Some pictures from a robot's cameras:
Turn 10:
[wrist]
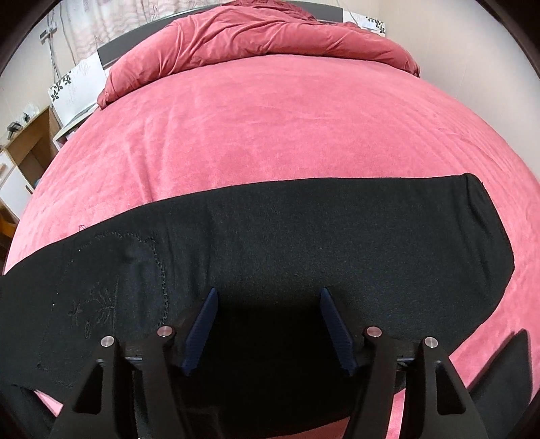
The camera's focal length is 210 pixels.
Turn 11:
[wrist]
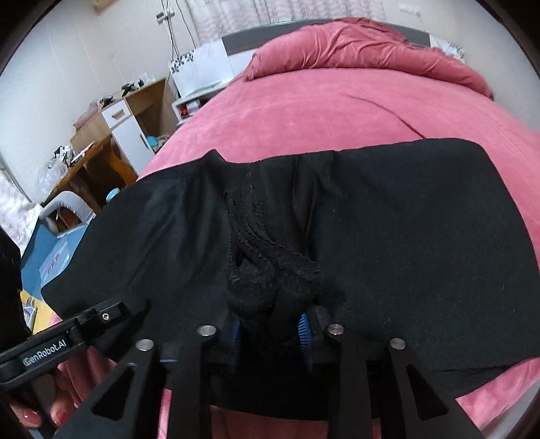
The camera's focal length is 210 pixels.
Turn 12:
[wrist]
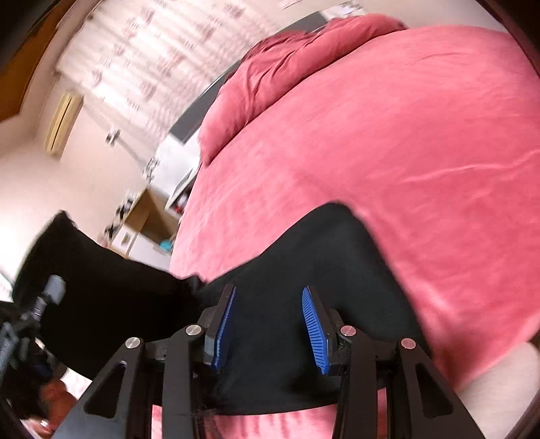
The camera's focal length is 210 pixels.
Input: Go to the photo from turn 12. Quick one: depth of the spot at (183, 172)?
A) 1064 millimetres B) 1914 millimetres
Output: B) 1914 millimetres
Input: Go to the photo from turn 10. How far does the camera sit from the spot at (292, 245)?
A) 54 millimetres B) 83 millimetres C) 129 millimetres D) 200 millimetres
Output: C) 129 millimetres
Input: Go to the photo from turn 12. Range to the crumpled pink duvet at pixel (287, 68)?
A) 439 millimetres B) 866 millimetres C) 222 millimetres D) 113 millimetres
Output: B) 866 millimetres
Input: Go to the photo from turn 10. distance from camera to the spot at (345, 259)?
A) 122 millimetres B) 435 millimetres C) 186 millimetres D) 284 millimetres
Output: A) 122 millimetres
